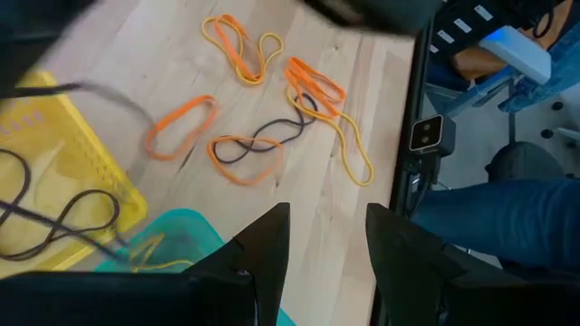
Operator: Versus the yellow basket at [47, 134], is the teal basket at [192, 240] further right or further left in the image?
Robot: right
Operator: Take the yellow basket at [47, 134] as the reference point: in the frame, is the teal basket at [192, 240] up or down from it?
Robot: down
